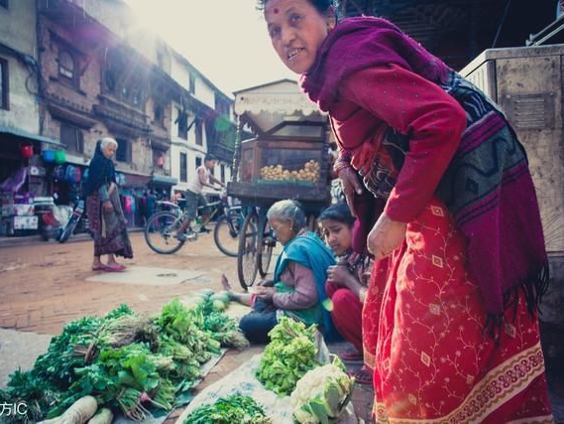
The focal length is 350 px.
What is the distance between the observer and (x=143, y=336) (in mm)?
2426

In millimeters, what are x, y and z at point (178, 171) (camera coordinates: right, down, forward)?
(-7256, -2858, 24158)

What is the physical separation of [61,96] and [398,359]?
17035 mm

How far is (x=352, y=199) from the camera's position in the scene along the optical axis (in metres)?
1.55

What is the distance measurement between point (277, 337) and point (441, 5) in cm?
580

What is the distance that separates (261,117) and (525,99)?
4573mm

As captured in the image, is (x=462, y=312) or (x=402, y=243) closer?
(x=462, y=312)

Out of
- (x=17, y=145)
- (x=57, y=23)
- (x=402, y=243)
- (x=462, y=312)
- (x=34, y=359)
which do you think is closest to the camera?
(x=462, y=312)

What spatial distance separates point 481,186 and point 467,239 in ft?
0.56

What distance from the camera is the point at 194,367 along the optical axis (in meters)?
2.42

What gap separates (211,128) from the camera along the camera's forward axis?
30.2m

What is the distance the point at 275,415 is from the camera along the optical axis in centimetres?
192

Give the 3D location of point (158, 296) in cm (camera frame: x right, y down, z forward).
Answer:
(-162, 110, 447)

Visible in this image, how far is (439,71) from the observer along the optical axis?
1087 mm

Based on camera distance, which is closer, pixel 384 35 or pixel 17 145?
pixel 384 35

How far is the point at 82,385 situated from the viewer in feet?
6.15

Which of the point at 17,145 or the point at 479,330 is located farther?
the point at 17,145

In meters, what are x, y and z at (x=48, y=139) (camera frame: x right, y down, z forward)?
(-8.74, -2.70, 12.73)

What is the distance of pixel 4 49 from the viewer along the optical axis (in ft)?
38.8

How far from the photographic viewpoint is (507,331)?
106 centimetres

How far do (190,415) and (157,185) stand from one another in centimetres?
2108

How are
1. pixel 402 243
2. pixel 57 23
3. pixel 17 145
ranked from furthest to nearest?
pixel 57 23 > pixel 17 145 > pixel 402 243

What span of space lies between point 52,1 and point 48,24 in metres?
0.97
